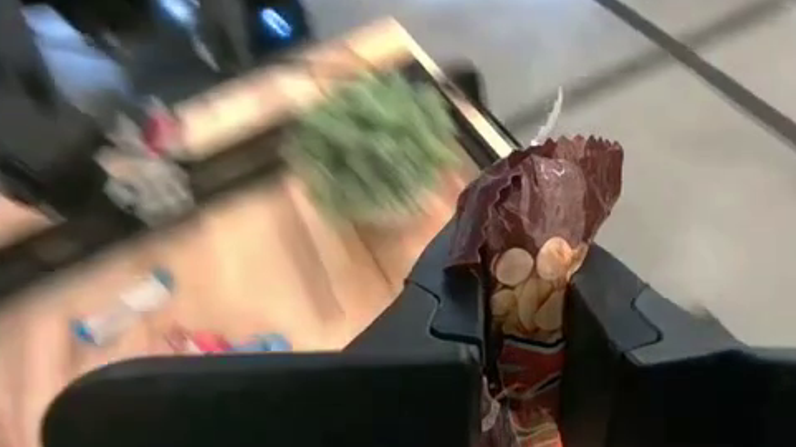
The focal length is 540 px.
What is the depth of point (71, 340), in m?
0.494
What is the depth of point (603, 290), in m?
0.074
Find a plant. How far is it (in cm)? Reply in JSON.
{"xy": [369, 143], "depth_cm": 44.4}
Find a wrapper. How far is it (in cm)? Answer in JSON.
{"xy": [535, 206], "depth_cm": 7.5}
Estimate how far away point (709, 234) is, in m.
1.427
